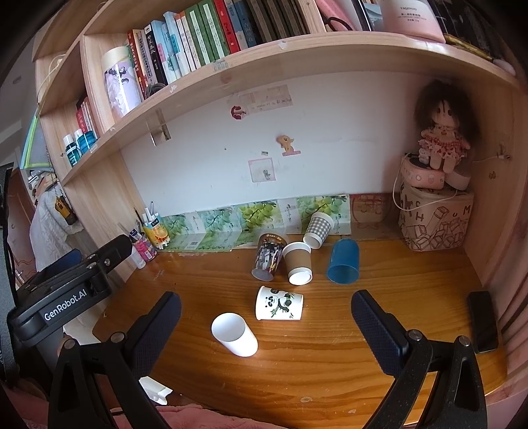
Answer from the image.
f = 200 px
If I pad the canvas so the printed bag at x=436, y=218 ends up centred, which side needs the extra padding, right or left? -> Right.
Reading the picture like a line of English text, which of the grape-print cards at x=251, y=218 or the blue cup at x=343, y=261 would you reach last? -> The blue cup.
